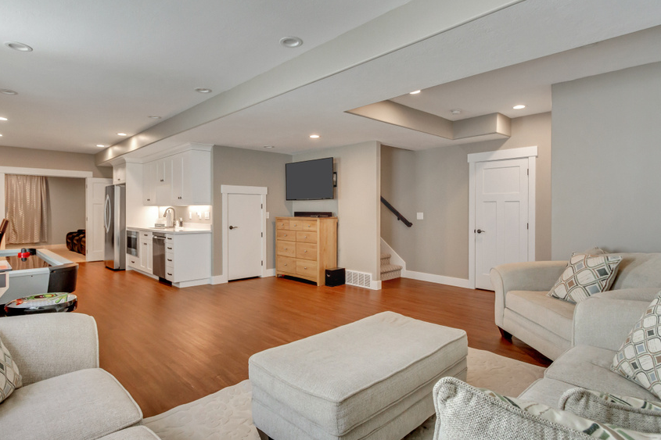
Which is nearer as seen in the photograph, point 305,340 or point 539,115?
point 305,340

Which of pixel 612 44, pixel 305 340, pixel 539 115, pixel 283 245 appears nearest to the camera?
pixel 305 340

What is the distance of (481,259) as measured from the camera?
5.60 meters

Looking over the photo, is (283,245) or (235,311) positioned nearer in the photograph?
(235,311)

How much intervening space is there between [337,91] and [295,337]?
7.44ft

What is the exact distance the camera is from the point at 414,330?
2.28m

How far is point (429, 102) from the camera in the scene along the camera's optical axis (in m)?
4.48

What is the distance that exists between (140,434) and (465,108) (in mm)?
4722

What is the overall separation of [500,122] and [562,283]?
276 cm

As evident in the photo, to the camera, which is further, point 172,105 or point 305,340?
point 172,105

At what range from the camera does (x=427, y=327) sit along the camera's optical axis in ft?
7.67

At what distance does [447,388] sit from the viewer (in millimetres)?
668

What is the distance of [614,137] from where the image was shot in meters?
3.27

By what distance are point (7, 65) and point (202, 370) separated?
10.2 ft

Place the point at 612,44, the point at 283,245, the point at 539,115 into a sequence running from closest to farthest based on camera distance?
the point at 612,44 → the point at 539,115 → the point at 283,245

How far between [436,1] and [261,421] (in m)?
2.52

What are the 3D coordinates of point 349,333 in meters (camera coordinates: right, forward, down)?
(0.10, 2.20, 0.67)

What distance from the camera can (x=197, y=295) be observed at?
5087mm

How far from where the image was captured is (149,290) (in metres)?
5.37

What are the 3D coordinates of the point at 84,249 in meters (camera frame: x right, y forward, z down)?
(-5.97, 8.55, 0.72)

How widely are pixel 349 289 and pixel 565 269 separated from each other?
2.94m

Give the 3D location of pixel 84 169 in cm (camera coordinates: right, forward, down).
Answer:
(-567, 806, -115)

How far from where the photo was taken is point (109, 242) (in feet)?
23.7
